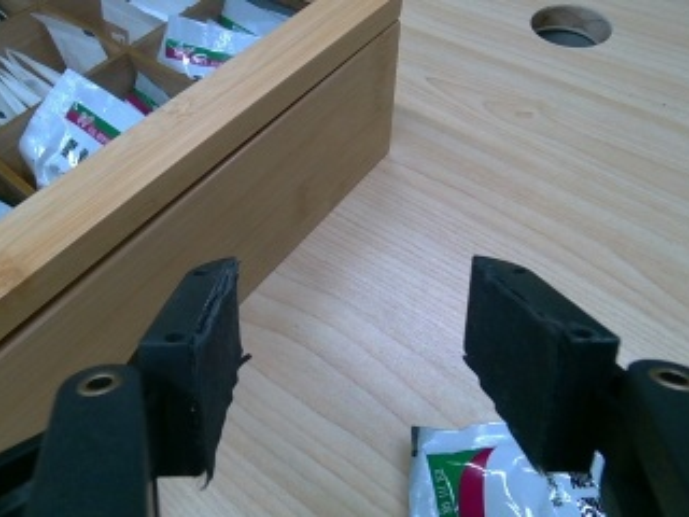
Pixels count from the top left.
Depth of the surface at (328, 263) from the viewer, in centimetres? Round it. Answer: 22
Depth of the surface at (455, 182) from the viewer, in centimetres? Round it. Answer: 24
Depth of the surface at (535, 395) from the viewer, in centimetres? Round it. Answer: 8
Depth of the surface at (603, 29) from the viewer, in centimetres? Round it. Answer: 32
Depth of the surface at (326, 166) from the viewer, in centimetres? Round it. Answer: 21
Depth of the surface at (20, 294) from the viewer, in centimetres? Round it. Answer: 11
